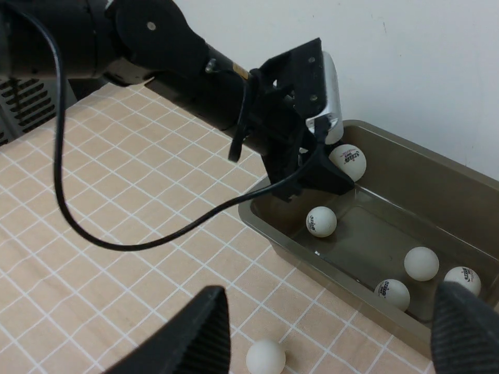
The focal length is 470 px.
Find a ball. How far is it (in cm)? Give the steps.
Position in the image: (422, 263)
Endpoints: (421, 246), (421, 281)
Size in pixels = 281 - 246 = 35 px
True size ≈ 3.9 cm
Distance = focal length * true size / size in pixels = 470 * 3.9 / 35 = 52.4 cm
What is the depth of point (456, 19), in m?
0.476
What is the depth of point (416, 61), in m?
0.535
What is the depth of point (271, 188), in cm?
39.5
